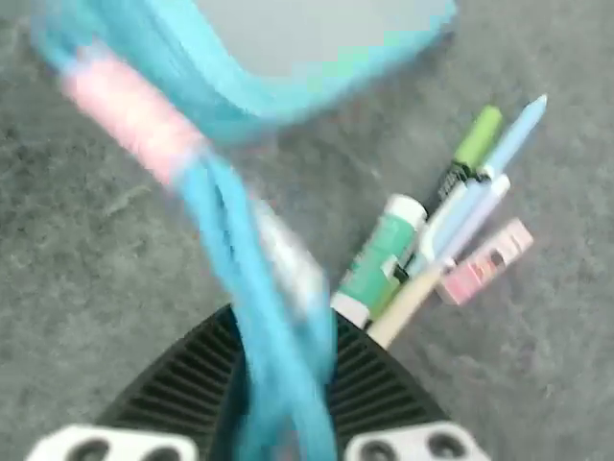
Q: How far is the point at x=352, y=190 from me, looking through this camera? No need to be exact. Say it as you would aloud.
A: twenty-three centimetres
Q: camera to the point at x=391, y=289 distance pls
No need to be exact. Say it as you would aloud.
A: twenty-two centimetres
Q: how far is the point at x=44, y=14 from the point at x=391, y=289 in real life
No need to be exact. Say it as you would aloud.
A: twenty-one centimetres
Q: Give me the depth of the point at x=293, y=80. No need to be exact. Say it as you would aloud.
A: twenty-three centimetres
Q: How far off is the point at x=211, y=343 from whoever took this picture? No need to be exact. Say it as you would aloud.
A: ten centimetres
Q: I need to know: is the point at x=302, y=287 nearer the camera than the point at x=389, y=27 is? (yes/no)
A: yes
